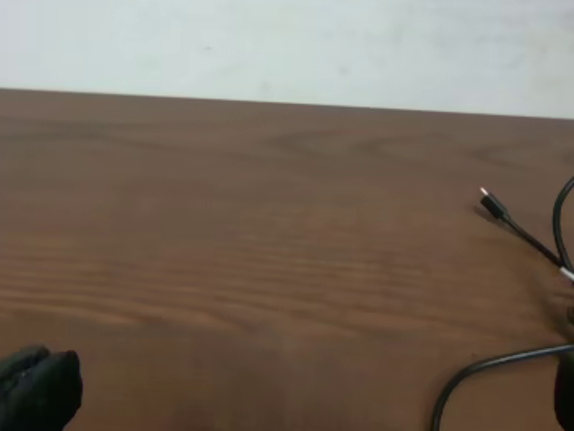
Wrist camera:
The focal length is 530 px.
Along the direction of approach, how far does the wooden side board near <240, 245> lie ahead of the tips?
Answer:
Roughly 0.259 m ahead of the tips.
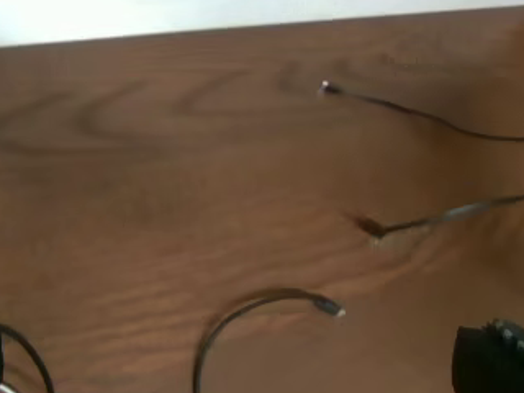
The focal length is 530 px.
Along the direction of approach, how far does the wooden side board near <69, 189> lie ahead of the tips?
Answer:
Roughly 0.363 m ahead of the tips.
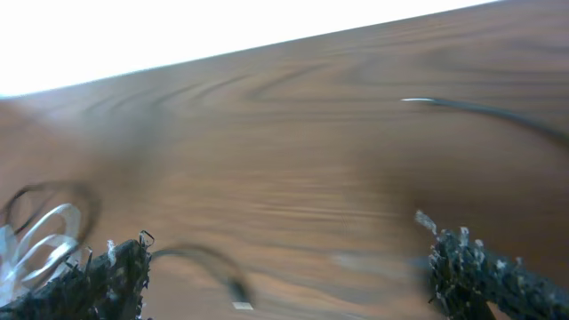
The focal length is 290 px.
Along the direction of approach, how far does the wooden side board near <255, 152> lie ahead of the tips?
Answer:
Roughly 0.246 m ahead of the tips.
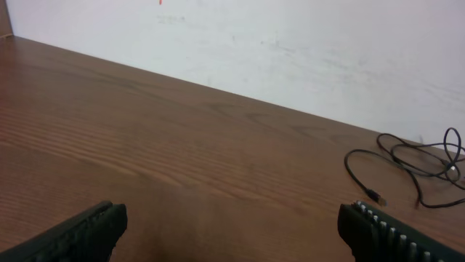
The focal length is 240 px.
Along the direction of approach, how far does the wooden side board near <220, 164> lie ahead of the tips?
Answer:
Roughly 0.242 m ahead of the tips.
